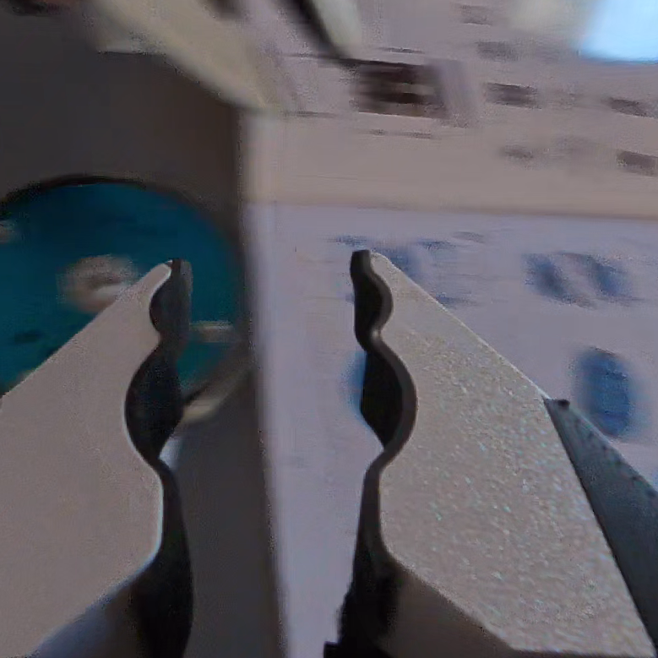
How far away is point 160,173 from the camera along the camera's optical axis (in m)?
0.26

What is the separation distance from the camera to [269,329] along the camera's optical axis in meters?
0.24

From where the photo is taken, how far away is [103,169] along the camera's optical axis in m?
0.25

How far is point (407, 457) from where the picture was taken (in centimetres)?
8.6

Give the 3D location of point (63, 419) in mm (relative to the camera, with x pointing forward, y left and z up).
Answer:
(89, 36, -12)

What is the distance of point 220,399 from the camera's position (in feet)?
0.72

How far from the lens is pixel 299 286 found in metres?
0.25

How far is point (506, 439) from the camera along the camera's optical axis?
0.09 meters

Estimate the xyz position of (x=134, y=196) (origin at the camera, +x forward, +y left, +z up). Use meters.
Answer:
(0.219, 0.065, 0.044)

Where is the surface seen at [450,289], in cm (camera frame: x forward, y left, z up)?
(26.7, -4.5, 1.6)

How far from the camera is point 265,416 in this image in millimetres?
222

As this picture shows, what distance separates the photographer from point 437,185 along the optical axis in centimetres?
28.7
